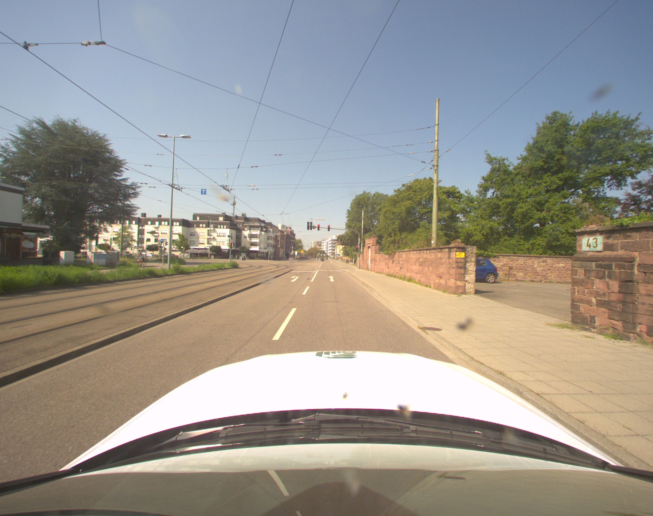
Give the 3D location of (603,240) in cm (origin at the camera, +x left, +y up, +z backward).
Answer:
(-539, 33, -470)

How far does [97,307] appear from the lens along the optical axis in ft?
23.6

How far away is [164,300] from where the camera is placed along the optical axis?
8.59 metres

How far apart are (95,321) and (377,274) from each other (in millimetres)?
18408

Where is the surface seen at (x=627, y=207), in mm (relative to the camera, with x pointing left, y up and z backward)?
(-43063, 7128, -34420)

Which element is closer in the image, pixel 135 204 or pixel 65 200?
pixel 65 200

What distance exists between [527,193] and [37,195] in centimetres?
5416

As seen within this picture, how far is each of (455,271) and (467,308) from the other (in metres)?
2.79

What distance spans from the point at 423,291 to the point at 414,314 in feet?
15.4

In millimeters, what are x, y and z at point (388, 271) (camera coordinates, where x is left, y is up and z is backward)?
(-5111, -1108, -20328)

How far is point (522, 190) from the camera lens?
24.7 meters

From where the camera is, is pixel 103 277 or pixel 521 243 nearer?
pixel 103 277

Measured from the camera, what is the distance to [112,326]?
5.38 meters

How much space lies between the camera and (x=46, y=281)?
398 inches

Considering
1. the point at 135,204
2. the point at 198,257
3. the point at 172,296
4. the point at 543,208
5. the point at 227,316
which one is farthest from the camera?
the point at 198,257

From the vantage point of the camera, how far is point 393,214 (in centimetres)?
3336

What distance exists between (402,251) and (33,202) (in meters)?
43.1

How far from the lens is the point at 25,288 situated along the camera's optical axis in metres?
9.34

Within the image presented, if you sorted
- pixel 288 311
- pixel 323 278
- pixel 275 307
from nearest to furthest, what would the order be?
pixel 288 311 → pixel 275 307 → pixel 323 278

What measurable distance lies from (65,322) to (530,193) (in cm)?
3217

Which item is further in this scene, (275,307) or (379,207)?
(379,207)

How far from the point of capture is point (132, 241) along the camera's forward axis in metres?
81.0

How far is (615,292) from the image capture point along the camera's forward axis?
174 inches
